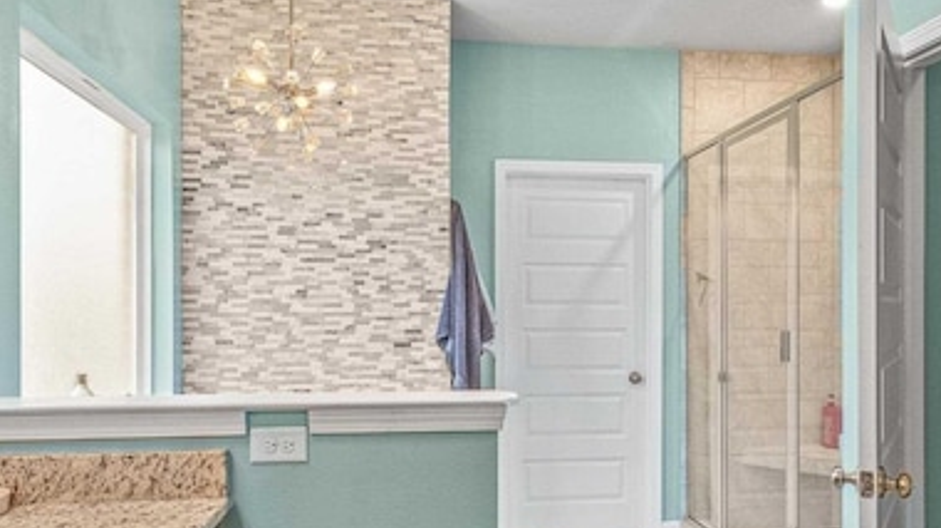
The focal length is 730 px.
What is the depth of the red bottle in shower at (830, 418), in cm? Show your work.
Opposite edges: (831, 394), (831, 449)
True size ≈ 24.4 cm
Size in pixels = 449 − 394 = 55 px
Depth = focal length × true size ÷ size in pixels = 730 × 24.4 ÷ 55 = 323.9 cm
